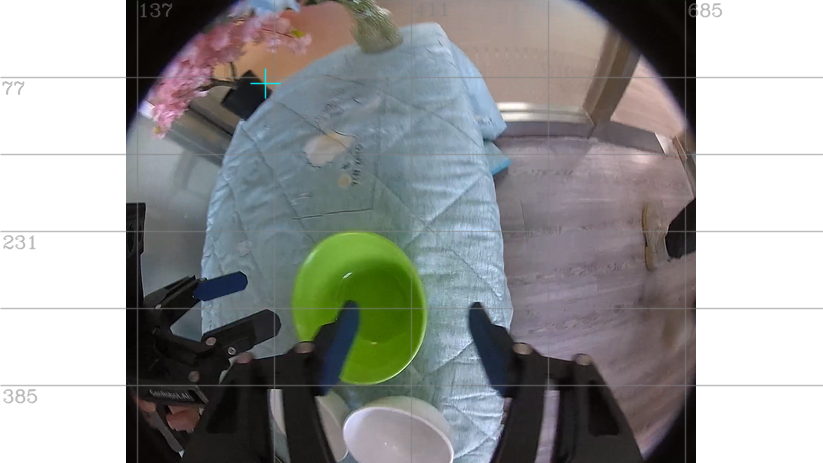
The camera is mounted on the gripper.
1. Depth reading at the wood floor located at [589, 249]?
about 0.572m
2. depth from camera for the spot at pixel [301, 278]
about 0.184m
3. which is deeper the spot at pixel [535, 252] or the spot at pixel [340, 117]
the spot at pixel [535, 252]
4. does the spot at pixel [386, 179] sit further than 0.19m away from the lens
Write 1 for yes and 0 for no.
1
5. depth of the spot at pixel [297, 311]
about 0.174m
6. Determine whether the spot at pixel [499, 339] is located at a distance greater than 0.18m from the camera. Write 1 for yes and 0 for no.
0
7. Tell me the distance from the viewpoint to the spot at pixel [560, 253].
about 0.601m
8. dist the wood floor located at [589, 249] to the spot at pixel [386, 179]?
about 0.725m
